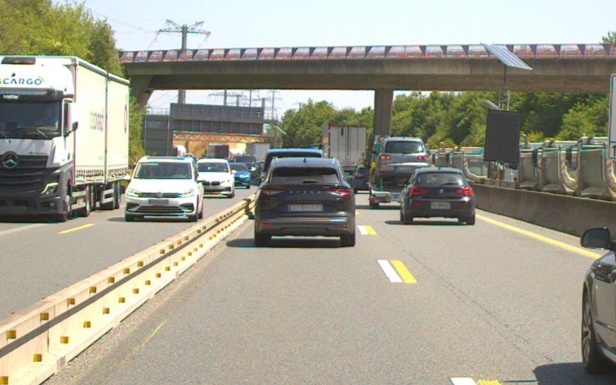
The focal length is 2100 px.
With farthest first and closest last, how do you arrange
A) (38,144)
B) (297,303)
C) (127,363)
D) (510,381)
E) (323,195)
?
(38,144) → (323,195) → (297,303) → (127,363) → (510,381)

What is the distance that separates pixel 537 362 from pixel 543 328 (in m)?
3.39

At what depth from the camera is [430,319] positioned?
20171 mm

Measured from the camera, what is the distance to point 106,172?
54.7 m

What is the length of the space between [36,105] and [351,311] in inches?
1263

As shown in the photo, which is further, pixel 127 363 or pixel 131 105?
pixel 131 105

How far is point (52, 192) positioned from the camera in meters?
50.5

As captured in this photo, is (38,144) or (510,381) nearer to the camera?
(510,381)

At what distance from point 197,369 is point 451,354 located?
7.62 ft

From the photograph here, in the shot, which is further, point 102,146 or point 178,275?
point 102,146

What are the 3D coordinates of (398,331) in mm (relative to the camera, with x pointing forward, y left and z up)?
(18909, -818, -1249)

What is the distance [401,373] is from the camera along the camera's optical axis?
1512 cm

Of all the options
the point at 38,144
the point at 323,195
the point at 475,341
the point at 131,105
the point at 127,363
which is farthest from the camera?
the point at 131,105

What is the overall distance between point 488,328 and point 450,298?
403 centimetres

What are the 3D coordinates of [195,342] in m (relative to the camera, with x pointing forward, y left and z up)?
(17.62, 0.94, -1.25)

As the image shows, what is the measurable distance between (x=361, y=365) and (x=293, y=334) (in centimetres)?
256

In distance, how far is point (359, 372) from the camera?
15.2 metres

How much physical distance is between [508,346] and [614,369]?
2768 millimetres

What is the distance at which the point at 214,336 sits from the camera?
18.1m

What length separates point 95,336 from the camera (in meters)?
16.7

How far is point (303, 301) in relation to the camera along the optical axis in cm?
2270

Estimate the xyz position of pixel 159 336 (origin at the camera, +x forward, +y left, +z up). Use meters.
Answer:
(18.15, 1.28, -1.24)

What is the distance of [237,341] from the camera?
1767 centimetres
